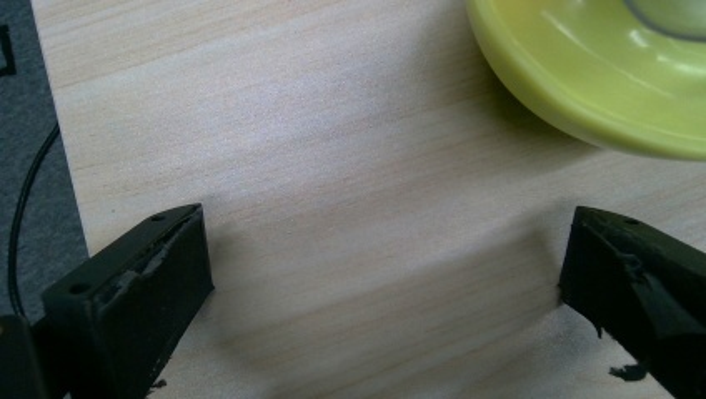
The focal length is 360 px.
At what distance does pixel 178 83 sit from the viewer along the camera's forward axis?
0.107 m

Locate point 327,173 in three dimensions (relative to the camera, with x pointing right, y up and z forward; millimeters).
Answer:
(-7, 7, 103)

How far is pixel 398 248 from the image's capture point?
0.100 m

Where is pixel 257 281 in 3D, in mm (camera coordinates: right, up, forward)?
(-26, -23, 99)

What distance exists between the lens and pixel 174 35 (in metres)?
0.109

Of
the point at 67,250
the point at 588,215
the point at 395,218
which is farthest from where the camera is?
the point at 67,250

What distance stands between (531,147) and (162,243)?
0.322 ft

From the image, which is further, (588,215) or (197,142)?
(197,142)

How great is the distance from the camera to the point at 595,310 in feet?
0.252

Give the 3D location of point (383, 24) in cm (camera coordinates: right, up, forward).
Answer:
(0.9, 5.3, 10.9)

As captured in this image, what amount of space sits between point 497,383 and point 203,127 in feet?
0.354

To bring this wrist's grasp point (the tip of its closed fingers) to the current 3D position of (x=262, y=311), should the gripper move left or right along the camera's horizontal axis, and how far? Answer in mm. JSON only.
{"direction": "left", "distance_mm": 34}

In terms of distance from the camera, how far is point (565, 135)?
0.104 m

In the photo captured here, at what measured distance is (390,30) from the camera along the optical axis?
0.109m

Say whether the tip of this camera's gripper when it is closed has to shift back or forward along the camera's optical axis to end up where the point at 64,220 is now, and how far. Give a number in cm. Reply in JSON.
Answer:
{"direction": "forward", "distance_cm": 62.4}

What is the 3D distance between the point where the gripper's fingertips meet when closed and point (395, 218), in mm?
13

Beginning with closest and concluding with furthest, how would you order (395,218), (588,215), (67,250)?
1. (588,215)
2. (395,218)
3. (67,250)

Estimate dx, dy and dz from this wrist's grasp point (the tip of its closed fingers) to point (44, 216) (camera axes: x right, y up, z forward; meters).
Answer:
(-0.646, -0.028, 0.625)

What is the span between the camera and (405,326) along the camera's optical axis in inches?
3.83

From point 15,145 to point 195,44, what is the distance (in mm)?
928

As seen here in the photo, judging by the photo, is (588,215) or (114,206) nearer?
(588,215)

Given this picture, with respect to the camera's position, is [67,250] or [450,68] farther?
[67,250]

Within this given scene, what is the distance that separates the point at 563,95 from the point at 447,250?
0.051 m

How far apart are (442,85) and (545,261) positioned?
58 millimetres

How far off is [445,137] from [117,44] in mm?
102

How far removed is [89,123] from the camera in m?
0.105

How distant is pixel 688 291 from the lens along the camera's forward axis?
0.194 feet
